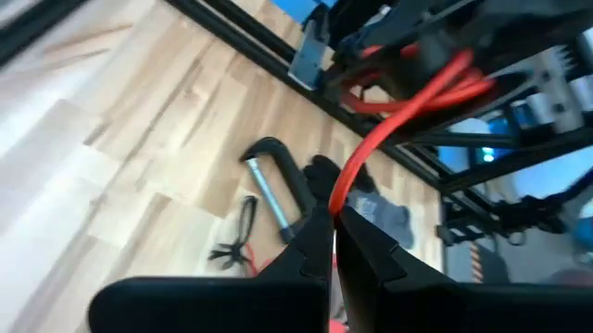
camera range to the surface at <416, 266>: 6.2 cm
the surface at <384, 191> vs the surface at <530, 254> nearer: the surface at <384, 191>
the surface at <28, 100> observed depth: 30.2 cm
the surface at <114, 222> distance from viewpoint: 30.6 cm
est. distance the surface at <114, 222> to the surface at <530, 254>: 339.8 cm
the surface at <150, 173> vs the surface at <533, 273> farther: the surface at <533, 273>
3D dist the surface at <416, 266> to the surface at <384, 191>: 53.6 cm
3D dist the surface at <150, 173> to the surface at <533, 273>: 327.0 cm
